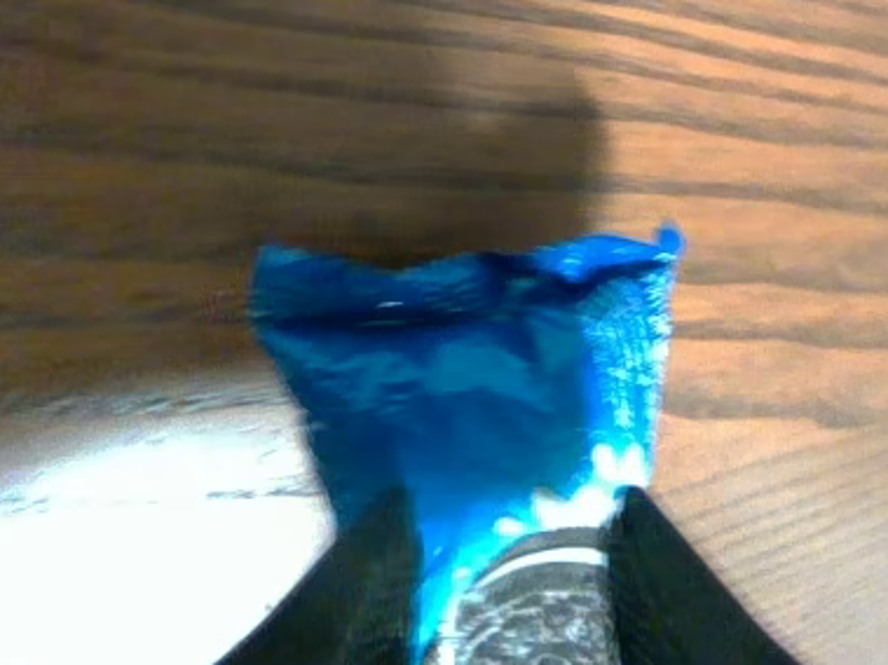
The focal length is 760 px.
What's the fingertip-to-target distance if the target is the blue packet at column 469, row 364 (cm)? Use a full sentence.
The distance separating the blue packet at column 469, row 364 from the fingertips is 2.1cm.
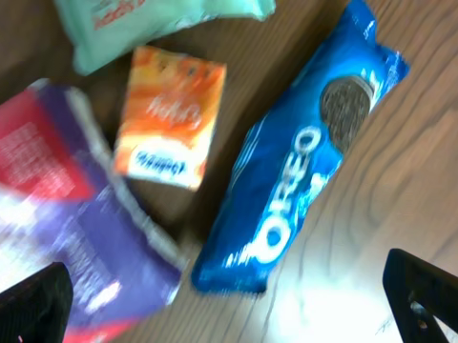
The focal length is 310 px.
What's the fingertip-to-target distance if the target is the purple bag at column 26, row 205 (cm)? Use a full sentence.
The distance separating the purple bag at column 26, row 205 from the fingertips is 10.6cm.
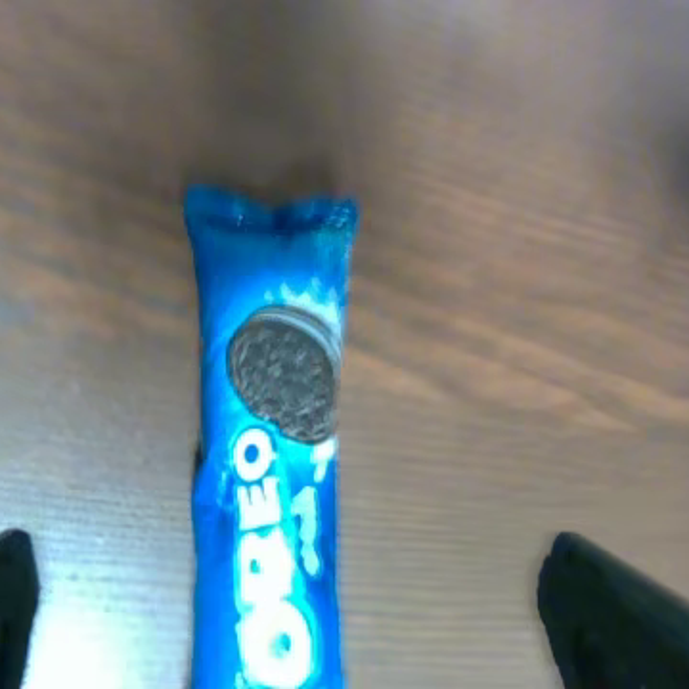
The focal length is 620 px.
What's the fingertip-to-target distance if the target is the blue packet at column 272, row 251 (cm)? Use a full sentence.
The distance separating the blue packet at column 272, row 251 from the fingertips is 12.7cm.
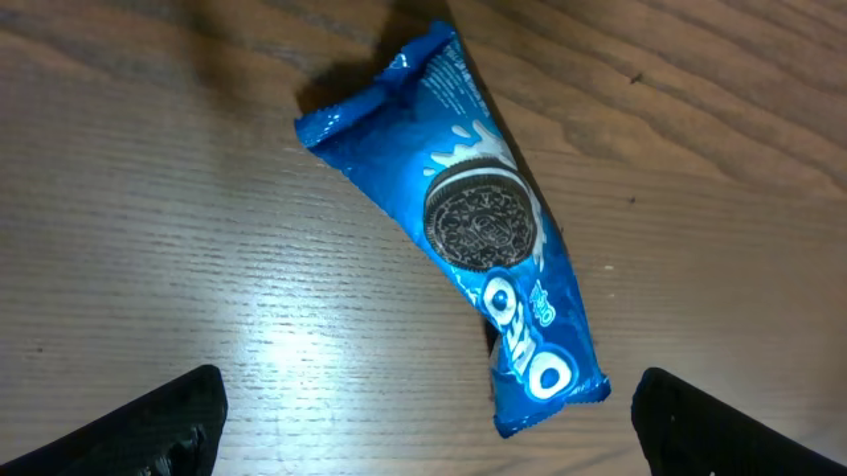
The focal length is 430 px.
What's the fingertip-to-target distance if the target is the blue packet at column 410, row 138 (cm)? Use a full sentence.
The distance separating the blue packet at column 410, row 138 from the fingertips is 7.9cm.
